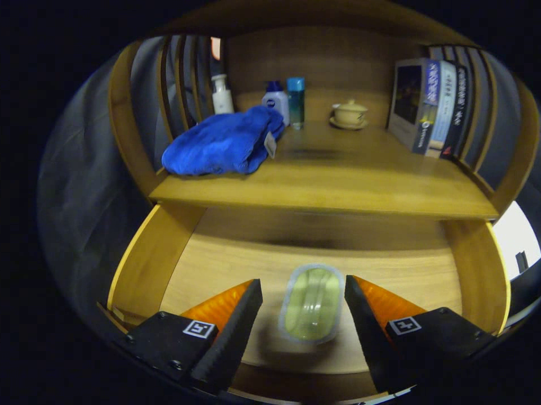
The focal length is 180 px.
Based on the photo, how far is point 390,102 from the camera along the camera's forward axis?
341mm

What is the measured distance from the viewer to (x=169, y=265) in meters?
0.286

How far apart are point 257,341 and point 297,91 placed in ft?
1.706

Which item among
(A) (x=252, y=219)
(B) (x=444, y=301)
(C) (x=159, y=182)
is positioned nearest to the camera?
(B) (x=444, y=301)

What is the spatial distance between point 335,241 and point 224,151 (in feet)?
0.779

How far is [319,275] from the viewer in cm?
24.8

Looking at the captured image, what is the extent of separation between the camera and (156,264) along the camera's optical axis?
0.254 metres

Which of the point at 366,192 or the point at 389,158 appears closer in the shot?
the point at 366,192

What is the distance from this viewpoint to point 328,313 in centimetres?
19.6

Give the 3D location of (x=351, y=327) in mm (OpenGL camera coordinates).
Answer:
(99, -193, -174)

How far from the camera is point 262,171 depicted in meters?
0.263

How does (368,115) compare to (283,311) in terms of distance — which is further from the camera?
(368,115)

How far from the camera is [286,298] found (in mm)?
230

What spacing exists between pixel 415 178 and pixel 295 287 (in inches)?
10.07

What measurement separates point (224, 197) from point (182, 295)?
0.209 m

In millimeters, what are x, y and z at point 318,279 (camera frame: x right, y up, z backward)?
(66, -130, -243)

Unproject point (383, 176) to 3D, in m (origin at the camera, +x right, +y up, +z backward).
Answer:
(0.152, 0.043, -0.216)

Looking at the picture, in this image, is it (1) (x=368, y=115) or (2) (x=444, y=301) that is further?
(1) (x=368, y=115)

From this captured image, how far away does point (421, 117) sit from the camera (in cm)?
21.1

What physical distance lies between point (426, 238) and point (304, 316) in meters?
0.270

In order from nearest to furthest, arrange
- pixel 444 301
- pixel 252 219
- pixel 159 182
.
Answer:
pixel 444 301 → pixel 159 182 → pixel 252 219

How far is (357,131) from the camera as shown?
375 millimetres

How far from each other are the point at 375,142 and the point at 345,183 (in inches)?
7.74
